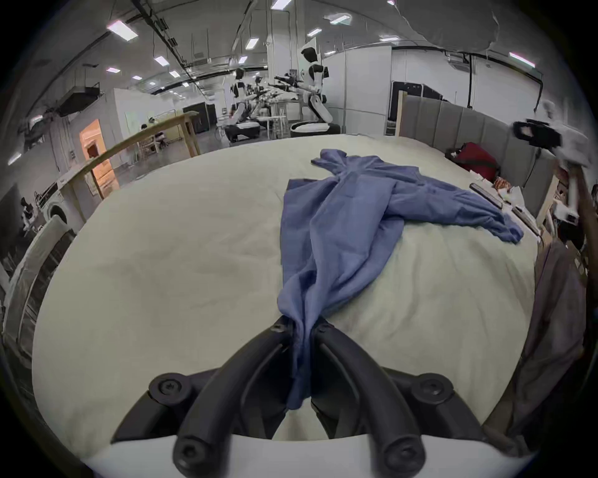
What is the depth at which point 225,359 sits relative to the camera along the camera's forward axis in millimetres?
132

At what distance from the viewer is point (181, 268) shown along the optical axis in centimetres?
21.6

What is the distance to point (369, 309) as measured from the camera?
16.8cm

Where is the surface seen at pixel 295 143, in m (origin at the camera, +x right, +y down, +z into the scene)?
(-0.018, -0.444, 0.743)

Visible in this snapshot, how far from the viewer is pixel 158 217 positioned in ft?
1.087

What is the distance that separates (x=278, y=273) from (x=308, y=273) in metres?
0.062

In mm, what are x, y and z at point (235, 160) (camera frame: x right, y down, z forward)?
(-237, -297, 592)

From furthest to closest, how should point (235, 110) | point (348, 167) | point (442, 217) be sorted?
point (235, 110), point (348, 167), point (442, 217)

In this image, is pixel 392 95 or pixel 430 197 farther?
pixel 392 95

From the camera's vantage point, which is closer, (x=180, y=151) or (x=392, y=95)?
(x=392, y=95)

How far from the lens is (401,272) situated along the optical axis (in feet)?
0.655

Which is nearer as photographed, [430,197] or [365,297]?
[365,297]

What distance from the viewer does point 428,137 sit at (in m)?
0.837

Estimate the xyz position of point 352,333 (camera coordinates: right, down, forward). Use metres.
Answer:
(0.051, 0.091, 0.150)

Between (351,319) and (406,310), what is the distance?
66 millimetres

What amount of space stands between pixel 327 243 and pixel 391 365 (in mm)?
141

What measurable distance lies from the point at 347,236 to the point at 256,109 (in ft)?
16.529

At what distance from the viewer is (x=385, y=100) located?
1937 mm

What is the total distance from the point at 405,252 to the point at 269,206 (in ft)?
0.799

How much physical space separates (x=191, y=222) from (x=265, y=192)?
16.5 cm

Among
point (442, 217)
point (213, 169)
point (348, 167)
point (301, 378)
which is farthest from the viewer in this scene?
point (213, 169)

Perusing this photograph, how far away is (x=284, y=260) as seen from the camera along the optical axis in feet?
0.715

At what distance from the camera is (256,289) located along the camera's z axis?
0.192m
